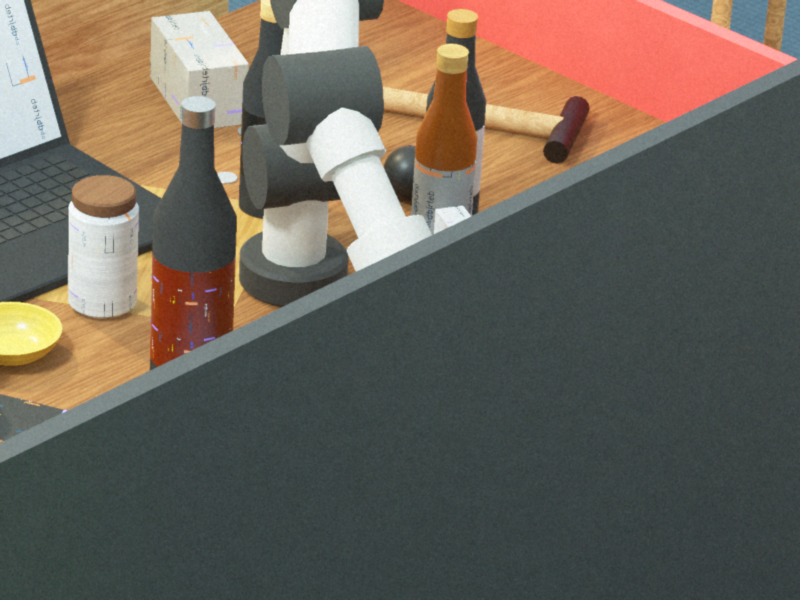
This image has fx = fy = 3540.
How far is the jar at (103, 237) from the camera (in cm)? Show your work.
Real span ≈ 13.7 cm
Edge pixels: (102, 318), (104, 175)
Span in the image = √((104 - 102)² + (318 - 175)²) = 143 px
Depth = focal length × real span / span in the image = 3540 × 13.7 / 143 = 339.1 cm
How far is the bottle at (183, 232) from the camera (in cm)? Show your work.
Real span ≈ 7.5 cm
Edge pixels: (153, 232), (236, 234)
Span in the image = √((236 - 153)² + (234 - 232)²) = 83 px
Depth = focal length × real span / span in the image = 3540 × 7.5 / 83 = 319.9 cm
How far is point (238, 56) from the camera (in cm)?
374.2
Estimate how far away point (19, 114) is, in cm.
364.2
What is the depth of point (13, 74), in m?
3.64
